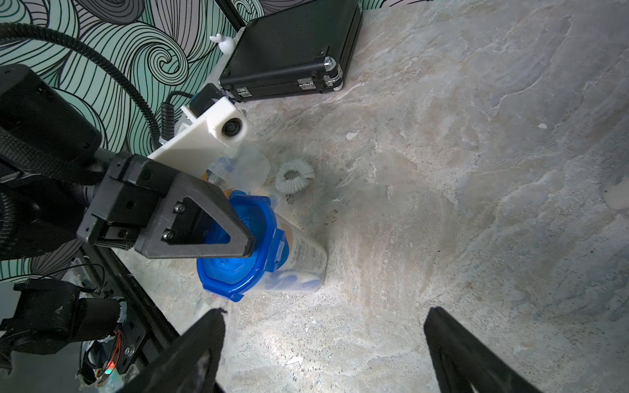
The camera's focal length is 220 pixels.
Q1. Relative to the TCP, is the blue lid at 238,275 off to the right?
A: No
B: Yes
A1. A: No

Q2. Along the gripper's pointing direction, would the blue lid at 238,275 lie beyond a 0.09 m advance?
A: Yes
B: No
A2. B: No

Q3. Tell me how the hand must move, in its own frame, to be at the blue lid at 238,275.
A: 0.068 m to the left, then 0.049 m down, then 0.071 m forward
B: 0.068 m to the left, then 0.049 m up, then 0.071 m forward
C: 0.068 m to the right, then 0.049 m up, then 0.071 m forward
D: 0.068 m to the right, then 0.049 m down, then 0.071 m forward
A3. A: 0.068 m to the left, then 0.049 m down, then 0.071 m forward

